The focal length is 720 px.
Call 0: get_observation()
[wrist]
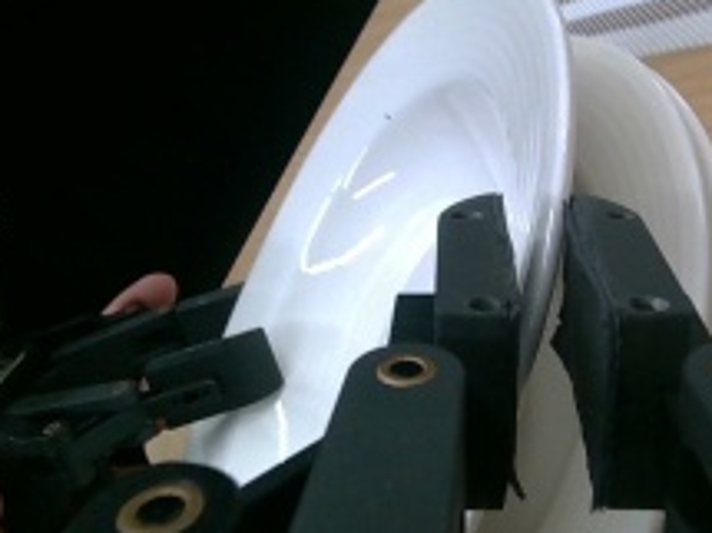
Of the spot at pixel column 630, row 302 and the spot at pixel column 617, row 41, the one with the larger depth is the spot at pixel column 617, row 41.
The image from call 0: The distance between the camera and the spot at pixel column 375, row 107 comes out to 10.0 inches.
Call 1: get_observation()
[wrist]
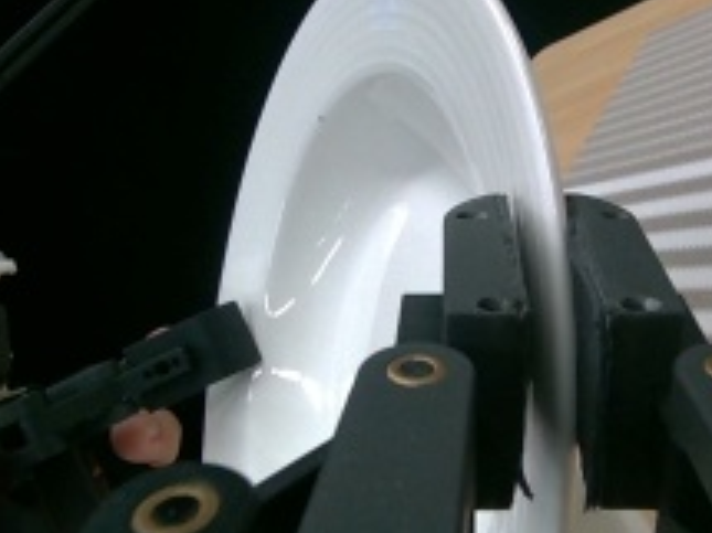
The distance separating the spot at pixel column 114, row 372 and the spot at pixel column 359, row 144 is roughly 4.4 inches.
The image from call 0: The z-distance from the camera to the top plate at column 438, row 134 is 9.0 inches.
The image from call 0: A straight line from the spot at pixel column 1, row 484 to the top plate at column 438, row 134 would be 7.1 inches long.
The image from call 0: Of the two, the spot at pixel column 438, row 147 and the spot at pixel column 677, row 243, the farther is the spot at pixel column 438, row 147.
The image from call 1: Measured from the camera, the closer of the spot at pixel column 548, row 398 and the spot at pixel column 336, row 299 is the spot at pixel column 548, row 398.
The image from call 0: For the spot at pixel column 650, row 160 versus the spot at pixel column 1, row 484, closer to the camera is the spot at pixel column 650, row 160.
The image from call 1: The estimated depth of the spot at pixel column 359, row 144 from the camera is 8.5 inches.
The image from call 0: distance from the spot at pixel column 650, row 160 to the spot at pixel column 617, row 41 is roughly 5.2 inches
